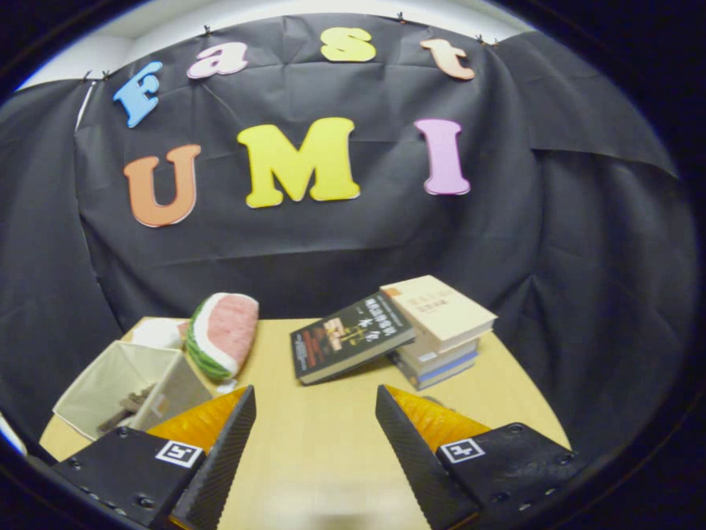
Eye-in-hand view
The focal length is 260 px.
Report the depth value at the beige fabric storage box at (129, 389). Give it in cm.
32.8 cm
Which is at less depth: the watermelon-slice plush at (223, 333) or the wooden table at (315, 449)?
The wooden table
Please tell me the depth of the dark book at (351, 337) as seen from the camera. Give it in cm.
52.0 cm
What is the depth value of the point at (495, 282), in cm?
89.9 cm
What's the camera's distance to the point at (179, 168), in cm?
66.9 cm
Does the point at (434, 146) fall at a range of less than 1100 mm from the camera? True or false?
True
